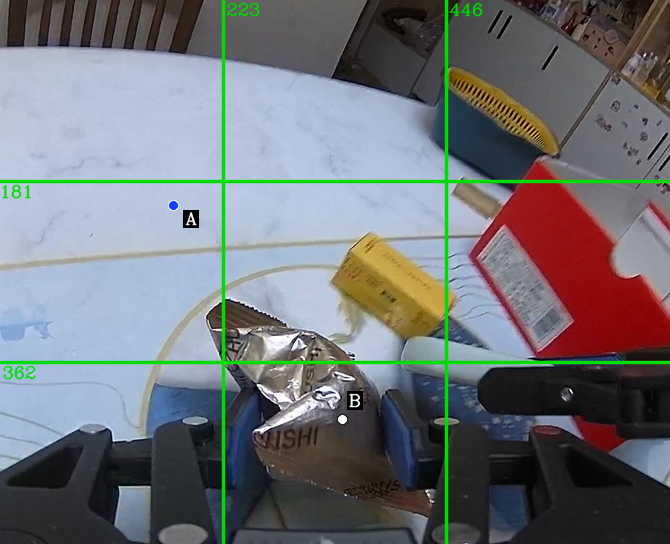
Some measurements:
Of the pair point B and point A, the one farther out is point A.
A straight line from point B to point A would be 21 cm long.
